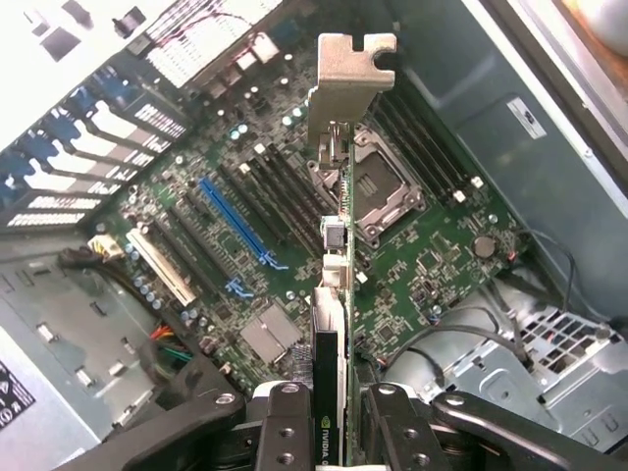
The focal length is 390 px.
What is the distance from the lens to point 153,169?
36.5cm

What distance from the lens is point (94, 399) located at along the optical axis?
247 mm

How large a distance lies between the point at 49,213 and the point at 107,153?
0.232ft

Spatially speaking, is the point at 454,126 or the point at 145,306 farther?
the point at 145,306

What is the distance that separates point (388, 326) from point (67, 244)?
300 mm

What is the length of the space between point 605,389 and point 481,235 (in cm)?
15.2

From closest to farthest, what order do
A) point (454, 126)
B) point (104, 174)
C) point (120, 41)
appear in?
1. point (120, 41)
2. point (104, 174)
3. point (454, 126)

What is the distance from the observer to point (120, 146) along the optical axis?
0.295 m

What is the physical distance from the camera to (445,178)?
0.359 metres

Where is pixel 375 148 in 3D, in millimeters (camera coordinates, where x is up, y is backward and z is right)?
(84, -355, 57)

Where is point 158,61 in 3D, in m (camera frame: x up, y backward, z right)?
(0.126, -0.270, -0.109)

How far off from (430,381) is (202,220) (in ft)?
0.901

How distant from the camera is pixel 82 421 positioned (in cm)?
23.0

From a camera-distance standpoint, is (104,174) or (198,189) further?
(198,189)

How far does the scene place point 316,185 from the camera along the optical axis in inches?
14.20

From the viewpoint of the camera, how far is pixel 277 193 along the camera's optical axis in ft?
1.181

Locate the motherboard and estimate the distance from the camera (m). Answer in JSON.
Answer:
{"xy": [432, 265], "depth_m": 0.367}

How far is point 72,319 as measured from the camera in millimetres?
281
